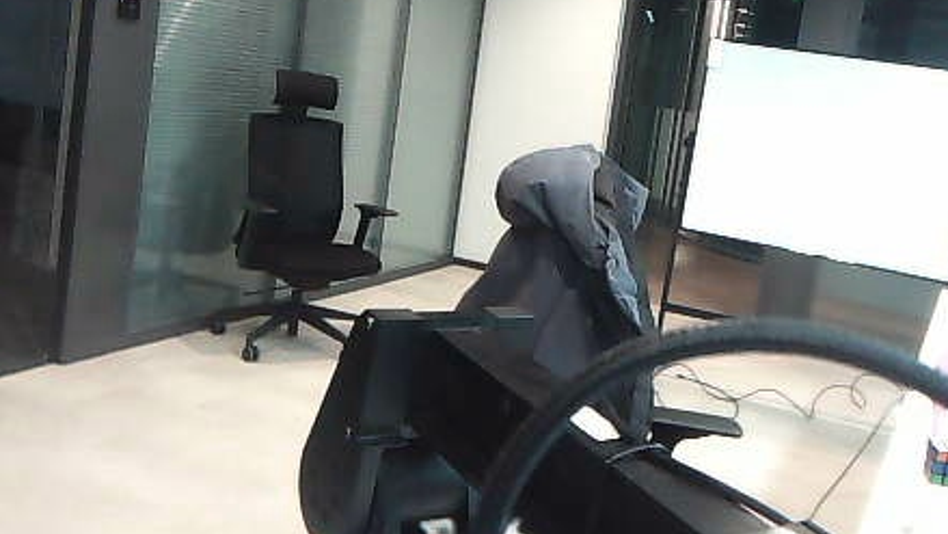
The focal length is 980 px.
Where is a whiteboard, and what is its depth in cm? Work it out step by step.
Location: (841, 158)
Opposite edges: (820, 255), (851, 58)
Size in the image = √((851 − 820)² + (255 − 58)²) = 199 px
Actual size ≈ 59.5 cm
Depth = focal length × actual size ÷ size in the image = 980 × 59.5 ÷ 199 = 293.0 cm
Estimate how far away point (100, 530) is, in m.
2.14
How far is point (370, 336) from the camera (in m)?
0.43
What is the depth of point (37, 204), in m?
3.06
